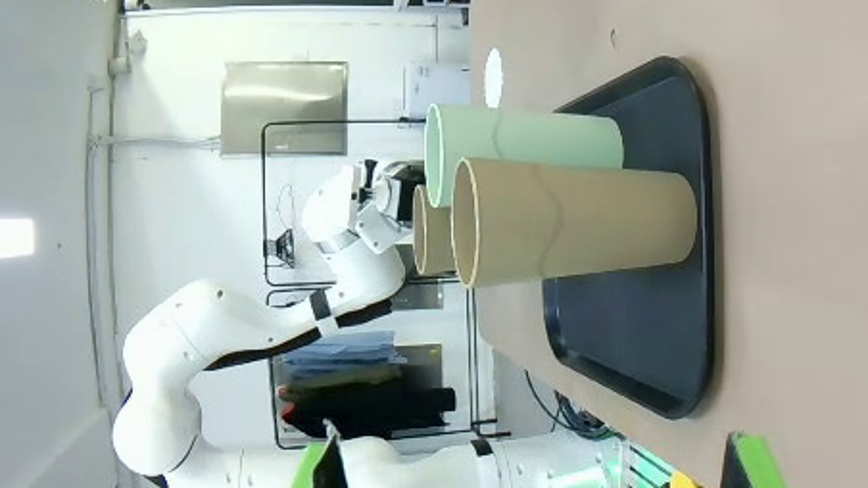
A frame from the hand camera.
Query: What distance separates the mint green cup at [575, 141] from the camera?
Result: 56.3cm
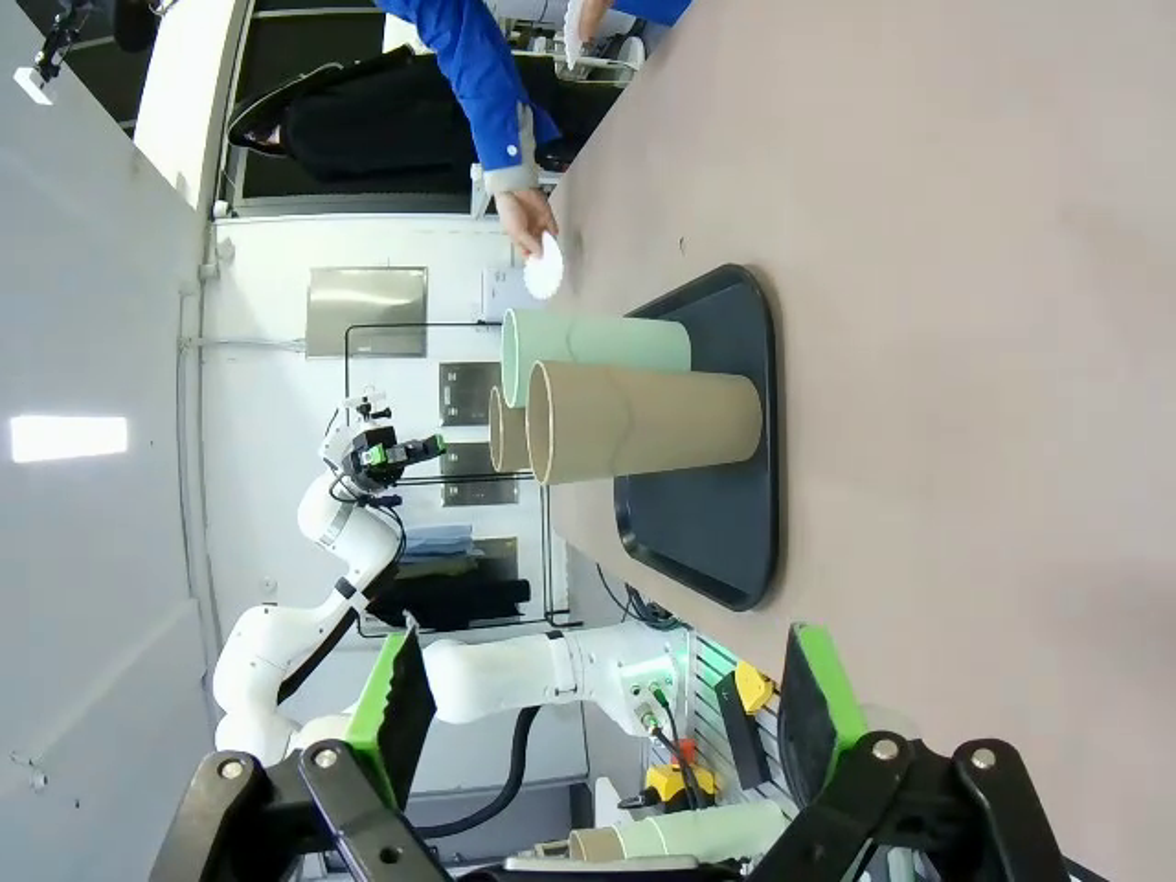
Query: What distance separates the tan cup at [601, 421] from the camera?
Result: 42.4cm
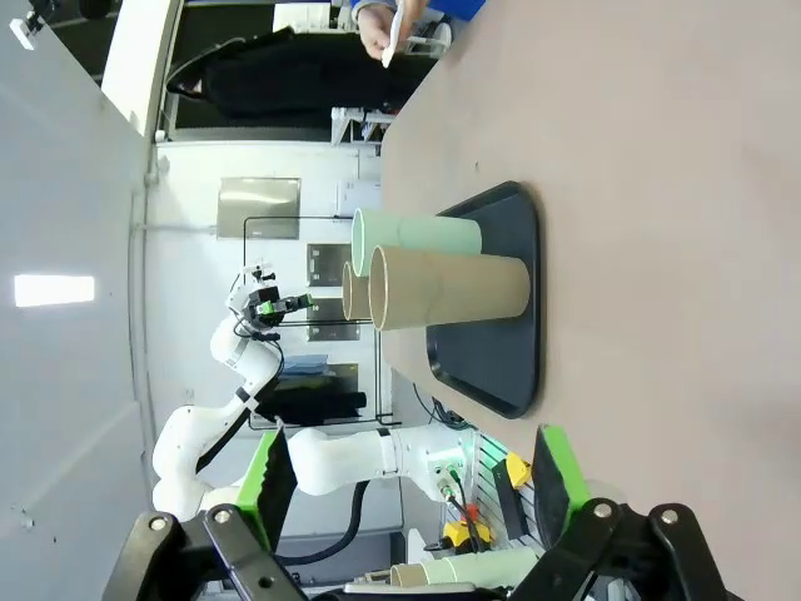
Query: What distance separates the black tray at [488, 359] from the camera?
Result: 55.6cm
